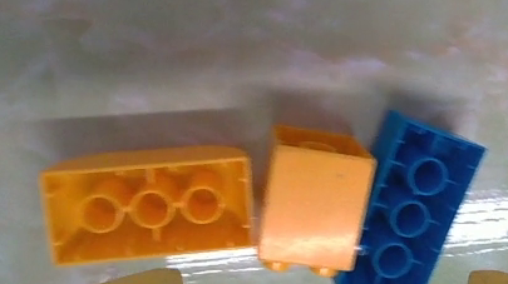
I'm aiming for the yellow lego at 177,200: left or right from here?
Left.
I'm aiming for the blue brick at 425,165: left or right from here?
Right.
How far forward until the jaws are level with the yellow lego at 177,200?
5.6 cm.
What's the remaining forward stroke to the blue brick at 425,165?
7.4 cm.
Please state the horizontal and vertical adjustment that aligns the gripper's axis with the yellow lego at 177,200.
Left: 4.8 cm, down: 3.2 cm.
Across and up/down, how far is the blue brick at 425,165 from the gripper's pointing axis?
Right: 3.5 cm, down: 2.9 cm.
